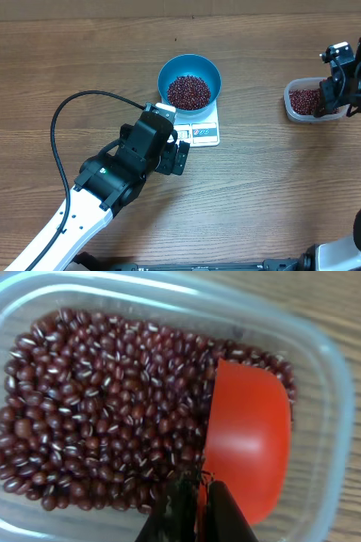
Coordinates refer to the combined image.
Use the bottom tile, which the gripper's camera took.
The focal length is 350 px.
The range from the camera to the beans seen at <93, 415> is 6.3 inches.
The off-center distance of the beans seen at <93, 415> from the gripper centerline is 2.1 inches to the left.
